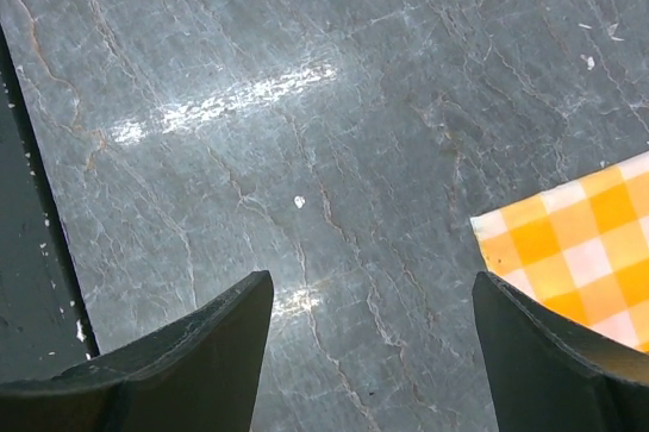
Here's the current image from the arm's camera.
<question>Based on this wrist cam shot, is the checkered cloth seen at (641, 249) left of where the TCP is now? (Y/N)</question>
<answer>N.</answer>
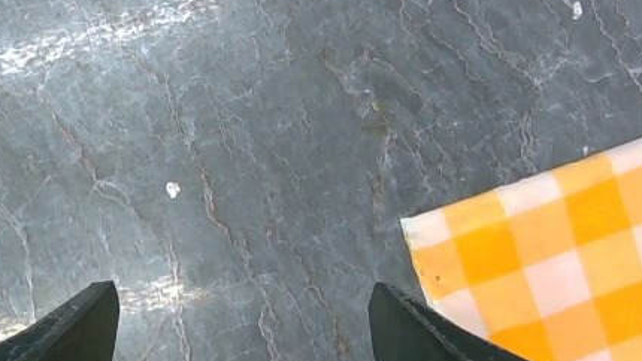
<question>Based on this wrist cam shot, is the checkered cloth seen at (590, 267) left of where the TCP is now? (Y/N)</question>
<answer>N.</answer>
